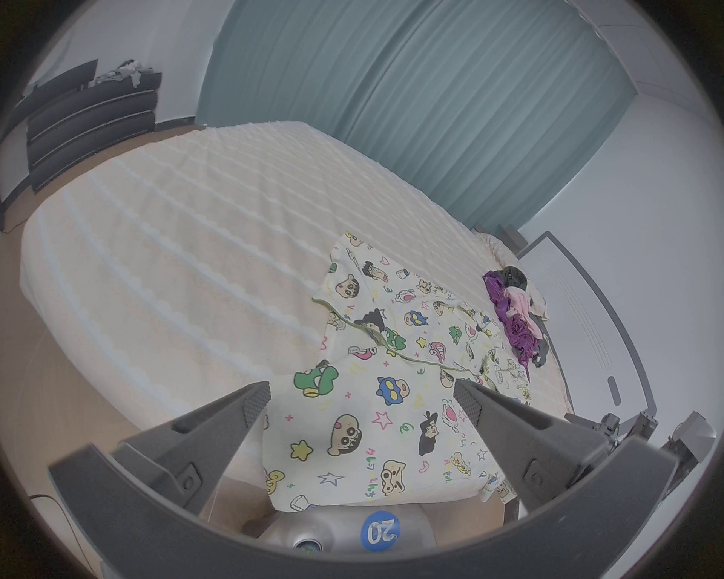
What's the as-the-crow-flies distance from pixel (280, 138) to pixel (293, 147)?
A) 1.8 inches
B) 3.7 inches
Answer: B)
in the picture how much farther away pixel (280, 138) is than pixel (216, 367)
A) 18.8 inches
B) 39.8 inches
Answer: A)
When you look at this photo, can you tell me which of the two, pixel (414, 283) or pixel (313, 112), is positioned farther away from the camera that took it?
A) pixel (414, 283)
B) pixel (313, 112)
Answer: B)
